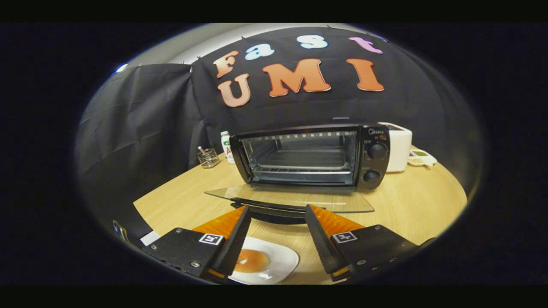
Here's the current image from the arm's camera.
Q: Camera distance of the white plate at x=282, y=259? Write numbers in words.
A: sixteen centimetres
Q: If you measured from the camera, how much farther would point x=208, y=136 be than point x=312, y=63? Write numbers in words.
A: sixty-two centimetres
Q: What distance separates point x=267, y=161 from the camera? Write numbers in words.
A: forty-two centimetres
